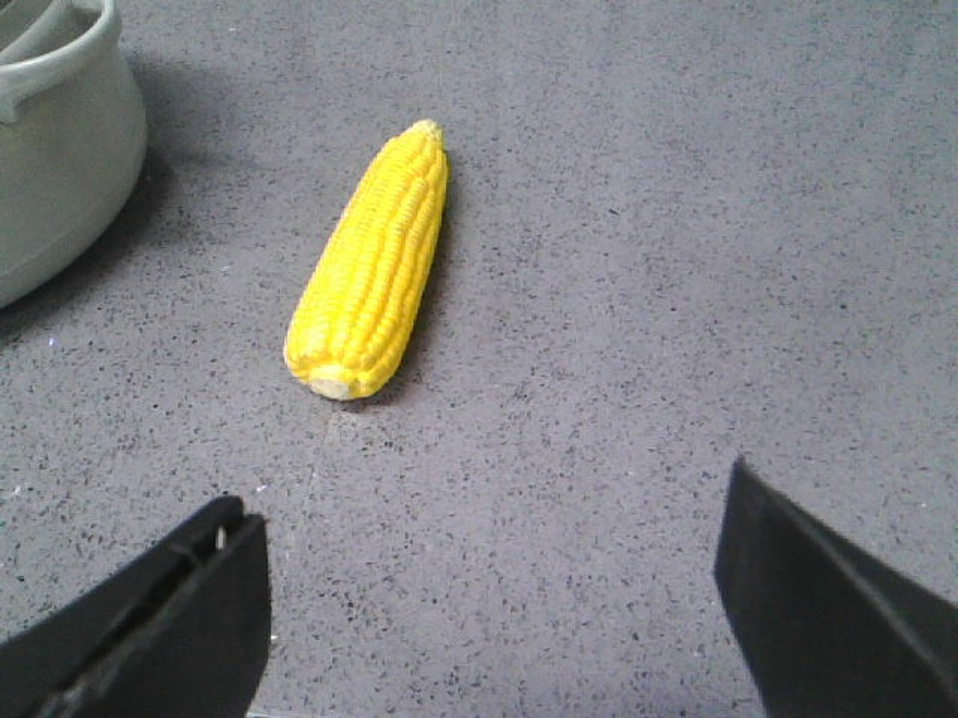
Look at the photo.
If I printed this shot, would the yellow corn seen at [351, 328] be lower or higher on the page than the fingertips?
higher
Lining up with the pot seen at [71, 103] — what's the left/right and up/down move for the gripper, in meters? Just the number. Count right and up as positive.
[-0.186, 0.054]
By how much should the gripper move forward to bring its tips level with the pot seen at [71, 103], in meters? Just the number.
0.252
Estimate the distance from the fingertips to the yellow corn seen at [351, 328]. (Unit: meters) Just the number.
0.203
